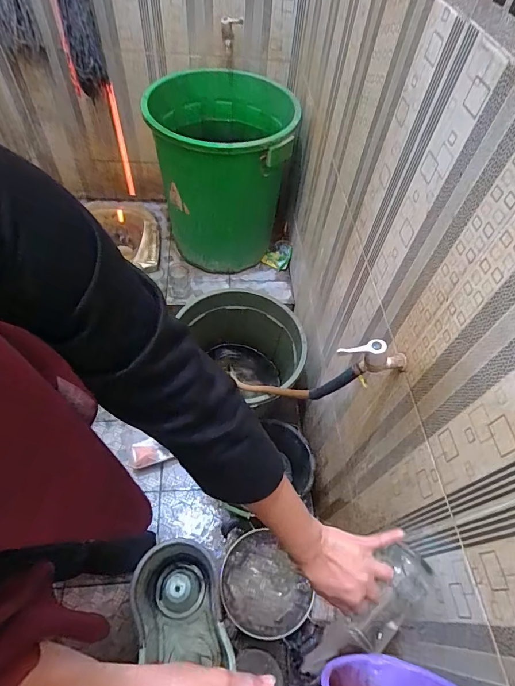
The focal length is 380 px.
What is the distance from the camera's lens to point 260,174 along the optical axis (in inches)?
46.98

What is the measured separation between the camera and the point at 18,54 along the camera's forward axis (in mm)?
1229

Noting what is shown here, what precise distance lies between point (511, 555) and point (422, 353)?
281 mm

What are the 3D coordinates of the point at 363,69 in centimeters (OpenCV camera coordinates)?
(22.3, -57.6, 80.5)

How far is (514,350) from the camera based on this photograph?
0.41 metres

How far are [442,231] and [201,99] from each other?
3.984ft

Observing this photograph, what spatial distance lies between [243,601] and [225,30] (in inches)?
65.99

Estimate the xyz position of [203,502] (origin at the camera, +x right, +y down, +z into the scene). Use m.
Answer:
(-0.176, 0.516, 1.240)

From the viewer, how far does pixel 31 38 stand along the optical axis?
3.907 ft

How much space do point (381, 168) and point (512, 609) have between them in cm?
67.9

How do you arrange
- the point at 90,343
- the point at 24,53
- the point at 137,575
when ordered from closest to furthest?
the point at 90,343
the point at 137,575
the point at 24,53

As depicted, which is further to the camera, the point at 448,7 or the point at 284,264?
the point at 284,264

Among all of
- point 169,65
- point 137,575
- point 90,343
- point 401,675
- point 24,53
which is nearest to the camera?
point 90,343

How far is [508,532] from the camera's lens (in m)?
0.42

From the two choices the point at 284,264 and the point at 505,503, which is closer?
the point at 505,503

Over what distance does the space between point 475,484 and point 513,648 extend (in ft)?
0.56

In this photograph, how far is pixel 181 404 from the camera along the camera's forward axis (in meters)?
0.31

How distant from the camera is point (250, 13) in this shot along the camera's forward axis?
142.9 cm

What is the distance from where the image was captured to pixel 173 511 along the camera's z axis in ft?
4.00

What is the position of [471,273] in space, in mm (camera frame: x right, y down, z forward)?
(267, -87, 479)

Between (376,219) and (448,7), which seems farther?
(376,219)

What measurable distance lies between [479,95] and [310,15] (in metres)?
1.18

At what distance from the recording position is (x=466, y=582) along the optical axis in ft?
1.63
